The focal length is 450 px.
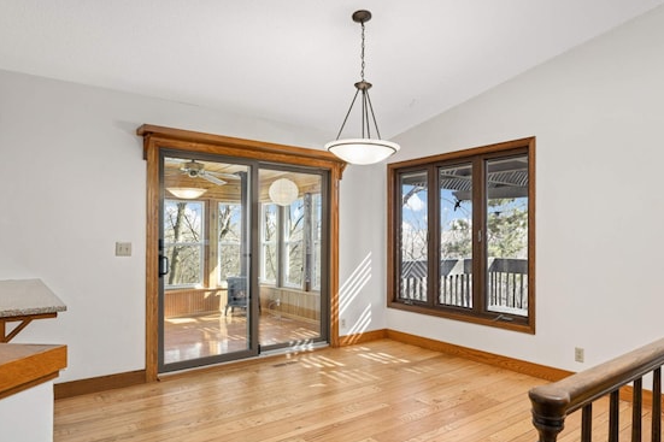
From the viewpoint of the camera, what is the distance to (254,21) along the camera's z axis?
10.1 feet

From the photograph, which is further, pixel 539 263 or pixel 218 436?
pixel 539 263

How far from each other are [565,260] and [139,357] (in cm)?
371

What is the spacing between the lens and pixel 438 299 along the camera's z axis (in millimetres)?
5020

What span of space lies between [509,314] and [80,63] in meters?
4.20

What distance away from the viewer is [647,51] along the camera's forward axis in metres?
3.33

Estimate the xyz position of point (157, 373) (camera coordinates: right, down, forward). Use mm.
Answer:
(-1510, 1326, 3923)

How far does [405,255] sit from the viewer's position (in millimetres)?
5449

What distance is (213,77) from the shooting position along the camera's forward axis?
3.74 m

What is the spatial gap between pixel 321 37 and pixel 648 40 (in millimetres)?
2416

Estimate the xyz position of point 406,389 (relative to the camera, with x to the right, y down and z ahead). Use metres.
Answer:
(0.62, 1.39, 3.67)

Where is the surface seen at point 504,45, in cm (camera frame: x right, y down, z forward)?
(137, -140, 361)

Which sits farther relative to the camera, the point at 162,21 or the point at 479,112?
the point at 479,112

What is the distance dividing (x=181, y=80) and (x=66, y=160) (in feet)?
3.54

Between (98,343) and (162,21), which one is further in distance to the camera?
(98,343)

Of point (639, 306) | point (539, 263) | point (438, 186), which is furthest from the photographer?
point (438, 186)

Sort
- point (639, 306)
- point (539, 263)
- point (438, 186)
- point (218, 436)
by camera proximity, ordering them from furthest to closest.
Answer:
point (438, 186) > point (539, 263) > point (639, 306) > point (218, 436)

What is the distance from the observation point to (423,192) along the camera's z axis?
524 cm

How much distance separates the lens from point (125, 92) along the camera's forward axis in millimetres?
3836

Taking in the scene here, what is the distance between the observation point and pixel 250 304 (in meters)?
4.55

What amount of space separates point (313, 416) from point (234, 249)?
76.6 inches

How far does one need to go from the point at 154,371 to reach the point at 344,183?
9.01ft

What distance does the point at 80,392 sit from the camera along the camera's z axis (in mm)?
3541
